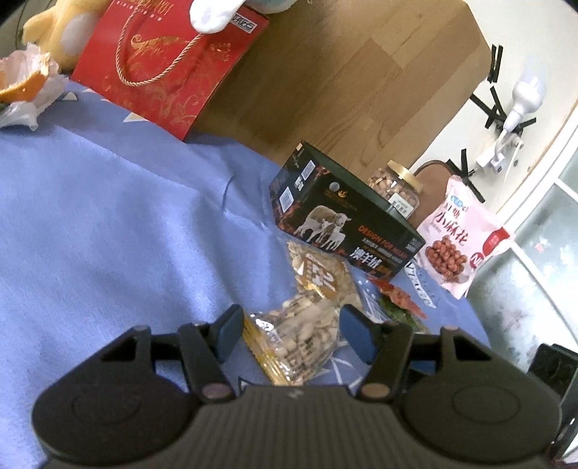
**Question:** Check if pixel x=307, y=79 is closer to camera than pixel x=174, y=47.
**Answer:** no

**Question:** When you look at this photo, can you tell me which of the two, pixel x=510, y=339 or pixel x=286, y=352, is positioned farther away from the camera that took it?
**Answer:** pixel x=510, y=339

**Question:** Depth to pixel x=215, y=233, please. Measure in cm. No need to be exact.
**Answer:** 21

**Question:** Kindly provide the distance between the pink snack bag at x=455, y=238 and pixel x=510, y=339. Measure in cm. No need to be exact.
**Answer:** 36

**Question:** Ranking pixel x=196, y=277 and the pink snack bag at x=455, y=238 by distance from the camera, which comes out farther?
**Answer:** pink snack bag at x=455, y=238

**Question:** If I'm looking through this camera, how far away is pixel x=298, y=190 in cm? No need to be exact.
**Answer:** 28

**Question:** distance pixel x=298, y=190 and pixel x=215, y=233
Measure in cm. No need to be exact.
**Answer:** 11

